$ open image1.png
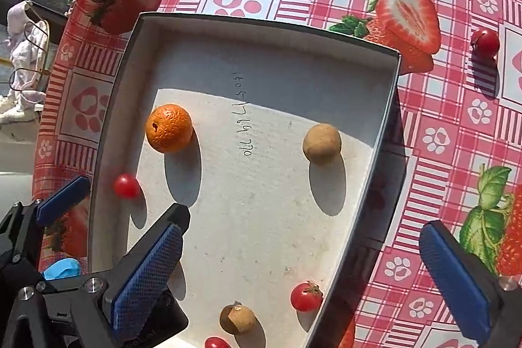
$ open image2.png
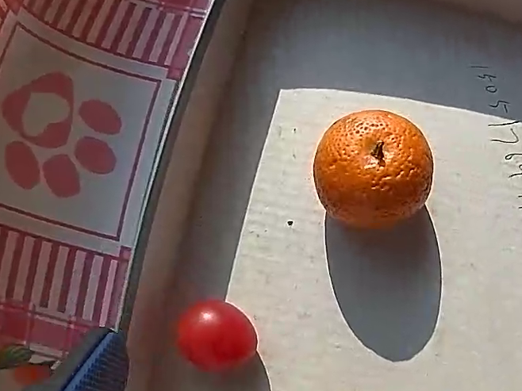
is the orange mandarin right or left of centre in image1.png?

left

